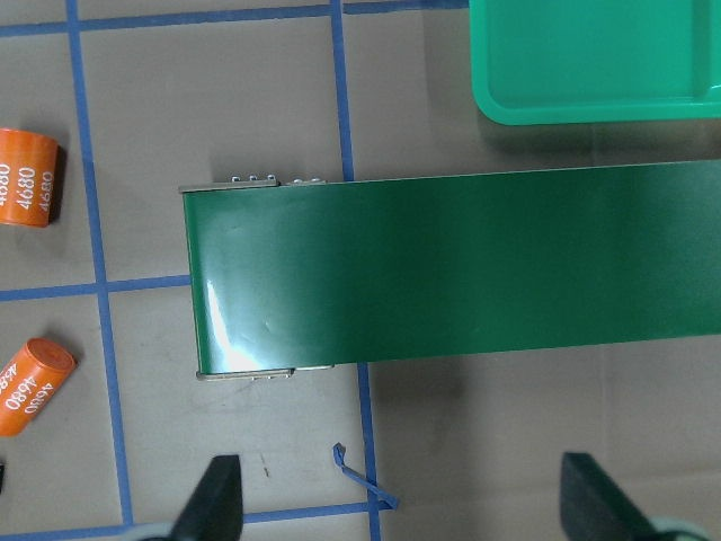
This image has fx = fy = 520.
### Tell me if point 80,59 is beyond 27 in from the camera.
Nope

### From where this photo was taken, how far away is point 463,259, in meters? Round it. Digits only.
0.43

